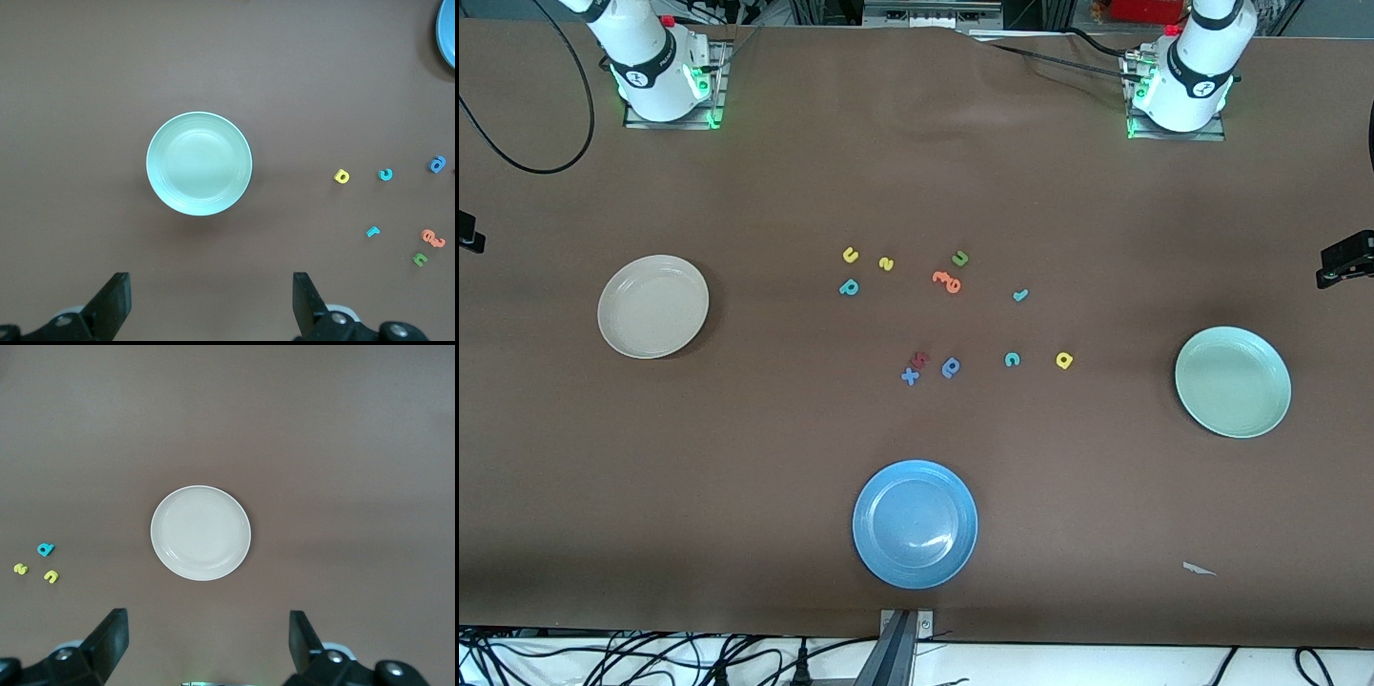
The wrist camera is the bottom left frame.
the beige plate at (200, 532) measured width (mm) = 200
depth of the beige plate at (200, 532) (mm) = 564
